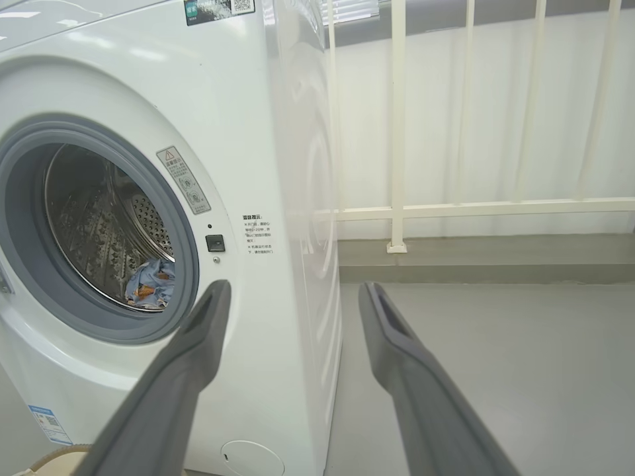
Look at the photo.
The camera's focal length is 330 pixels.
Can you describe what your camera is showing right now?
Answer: I see a white front-loading washing machine with its drum open and some fabric inside, next to a white railing on a grey floor, with my two grey gripper fingers in front.
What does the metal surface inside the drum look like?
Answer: It is dotted with many small holes.
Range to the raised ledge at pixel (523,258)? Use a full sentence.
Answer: The depth of the raised ledge at pixel (523,258) is 1147 mm.
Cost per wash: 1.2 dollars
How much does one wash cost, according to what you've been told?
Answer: 1.2 dollars
